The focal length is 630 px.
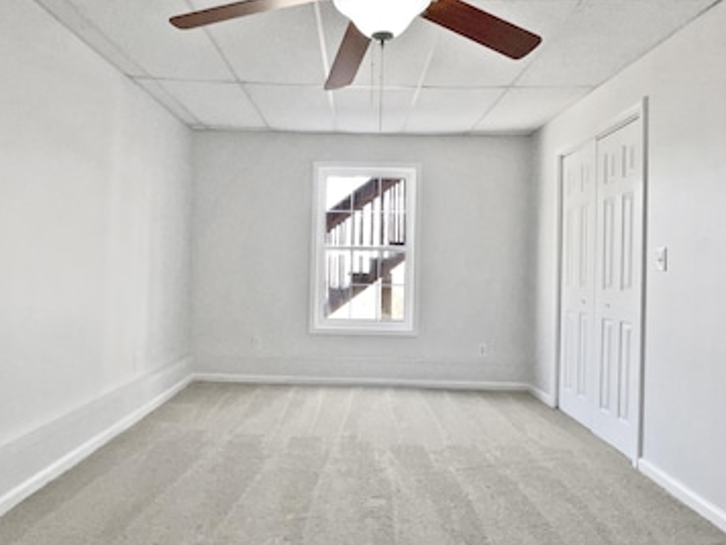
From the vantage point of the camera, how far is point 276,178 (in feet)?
19.6

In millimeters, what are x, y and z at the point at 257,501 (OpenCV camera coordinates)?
(-498, 1073, 2942)

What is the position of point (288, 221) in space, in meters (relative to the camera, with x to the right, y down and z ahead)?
(-0.72, -0.49, 6.00)

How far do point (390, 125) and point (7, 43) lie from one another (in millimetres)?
3334

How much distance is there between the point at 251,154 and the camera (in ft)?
19.6

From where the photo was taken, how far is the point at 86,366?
3689 millimetres

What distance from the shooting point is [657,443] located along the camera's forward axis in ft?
11.1

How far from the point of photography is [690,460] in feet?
10.0

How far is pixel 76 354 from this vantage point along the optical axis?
3540mm

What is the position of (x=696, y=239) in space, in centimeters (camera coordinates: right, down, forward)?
(160, -16, 307)

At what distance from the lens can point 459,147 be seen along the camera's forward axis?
5983mm

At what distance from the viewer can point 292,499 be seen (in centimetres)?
298

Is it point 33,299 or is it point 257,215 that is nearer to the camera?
point 33,299

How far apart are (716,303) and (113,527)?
2810mm

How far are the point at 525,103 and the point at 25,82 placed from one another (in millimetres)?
3333

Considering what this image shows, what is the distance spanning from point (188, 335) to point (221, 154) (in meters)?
1.75

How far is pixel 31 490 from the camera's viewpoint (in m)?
2.98

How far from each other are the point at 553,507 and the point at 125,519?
1934 millimetres

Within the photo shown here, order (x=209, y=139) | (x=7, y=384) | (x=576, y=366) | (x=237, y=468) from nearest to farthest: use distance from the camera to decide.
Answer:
(x=7, y=384)
(x=237, y=468)
(x=576, y=366)
(x=209, y=139)

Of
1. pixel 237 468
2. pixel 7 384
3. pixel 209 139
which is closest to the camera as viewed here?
pixel 7 384

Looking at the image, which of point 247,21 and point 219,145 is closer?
point 247,21

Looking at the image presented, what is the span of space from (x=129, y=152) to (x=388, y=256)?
2.67 metres

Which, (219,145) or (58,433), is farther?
(219,145)
